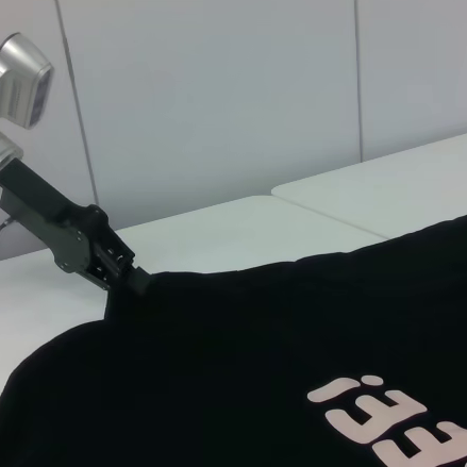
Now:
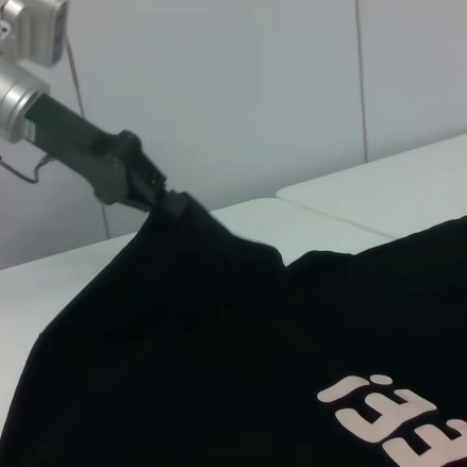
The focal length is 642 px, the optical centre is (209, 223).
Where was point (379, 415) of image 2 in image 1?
[369, 417]
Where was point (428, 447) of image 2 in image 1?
[417, 450]
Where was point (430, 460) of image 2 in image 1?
[419, 462]
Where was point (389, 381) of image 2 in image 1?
[381, 382]
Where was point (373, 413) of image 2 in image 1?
[364, 415]
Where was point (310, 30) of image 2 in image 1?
[308, 27]
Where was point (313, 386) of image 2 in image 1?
[302, 386]
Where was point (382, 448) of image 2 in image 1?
[372, 449]
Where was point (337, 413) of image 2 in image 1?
[327, 413]
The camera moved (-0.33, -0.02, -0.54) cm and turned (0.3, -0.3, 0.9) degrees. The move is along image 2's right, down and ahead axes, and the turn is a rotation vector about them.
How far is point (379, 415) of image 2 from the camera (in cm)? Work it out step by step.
In image 1: (369, 417)
Lens distortion: small
With the camera's turn undone = (369, 417) rotated by (-0.3, 0.3, -0.9) degrees = (376, 418)
Disparity in x = 376 − 379 = -3 px, too small to triangulate
Estimated depth ≈ 38.0 cm
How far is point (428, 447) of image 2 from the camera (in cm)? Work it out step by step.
In image 1: (417, 450)
Lens distortion: small
With the camera's turn undone = (417, 450) rotated by (-0.3, 0.3, -0.9) degrees = (425, 451)
Disparity in y = 451 − 447 = 4 px, too small to triangulate
Estimated depth ≈ 34.8 cm
